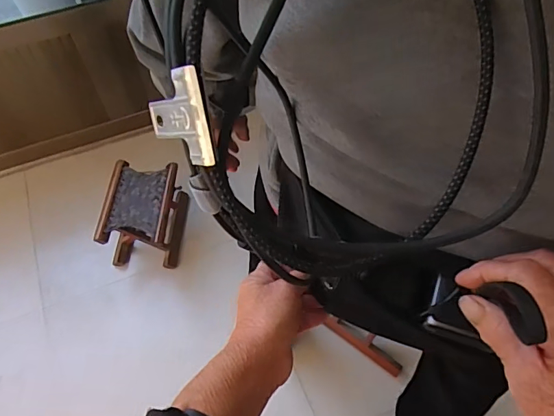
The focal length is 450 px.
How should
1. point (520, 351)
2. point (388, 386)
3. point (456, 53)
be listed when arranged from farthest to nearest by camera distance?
point (388, 386) > point (520, 351) > point (456, 53)

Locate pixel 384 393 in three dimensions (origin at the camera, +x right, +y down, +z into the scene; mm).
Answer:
(271, 468, 1154)

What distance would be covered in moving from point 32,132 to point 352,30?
1.674 m

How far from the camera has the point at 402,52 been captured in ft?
0.745

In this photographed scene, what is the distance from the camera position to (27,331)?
1338mm

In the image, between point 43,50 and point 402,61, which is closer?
point 402,61

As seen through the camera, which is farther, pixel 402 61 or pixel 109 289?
pixel 109 289

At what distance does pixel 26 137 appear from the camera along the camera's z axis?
1.634 meters

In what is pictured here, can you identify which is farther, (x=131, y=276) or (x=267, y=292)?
(x=131, y=276)

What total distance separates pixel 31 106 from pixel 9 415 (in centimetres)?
97.3

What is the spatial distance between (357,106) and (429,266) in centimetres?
15.6

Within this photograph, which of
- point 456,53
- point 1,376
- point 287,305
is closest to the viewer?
point 456,53

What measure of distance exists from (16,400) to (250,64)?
144.5 centimetres

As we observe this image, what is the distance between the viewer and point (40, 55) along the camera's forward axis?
137.1 centimetres

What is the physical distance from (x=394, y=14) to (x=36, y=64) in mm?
1466

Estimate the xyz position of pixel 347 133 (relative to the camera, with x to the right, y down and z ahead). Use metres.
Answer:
(0.043, -0.046, 0.280)

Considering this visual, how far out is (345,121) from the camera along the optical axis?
0.901 feet

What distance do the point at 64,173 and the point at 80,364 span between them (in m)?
0.658

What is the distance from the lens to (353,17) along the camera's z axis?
0.225 metres

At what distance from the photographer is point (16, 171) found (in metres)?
1.624

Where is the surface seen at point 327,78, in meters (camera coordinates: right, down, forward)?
(0.029, -0.074, 0.261)

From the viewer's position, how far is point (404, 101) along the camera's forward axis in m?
0.248

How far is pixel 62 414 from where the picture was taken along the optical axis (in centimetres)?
127.3
